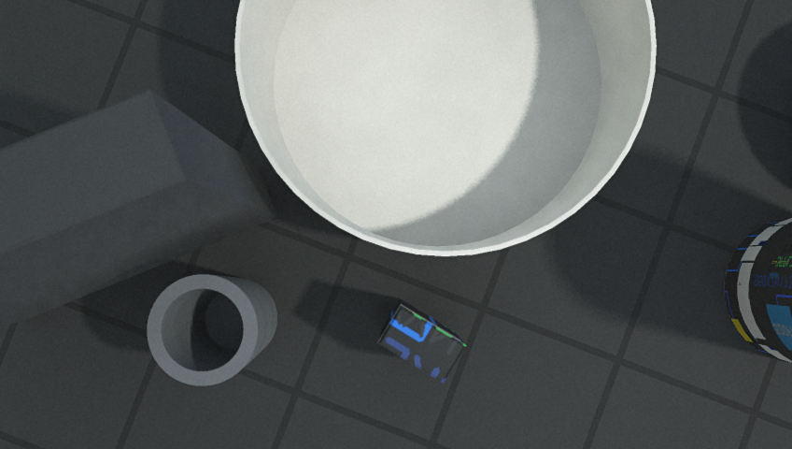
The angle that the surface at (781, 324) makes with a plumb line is 0 deg.
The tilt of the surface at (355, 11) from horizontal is 0 deg.
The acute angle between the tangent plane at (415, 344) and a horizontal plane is 0 deg.
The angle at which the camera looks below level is 87 deg.
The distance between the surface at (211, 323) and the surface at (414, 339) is 88 mm.
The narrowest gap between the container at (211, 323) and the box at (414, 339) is 37 mm.
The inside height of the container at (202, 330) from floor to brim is 51 mm.
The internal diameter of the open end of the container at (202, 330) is 25 mm.
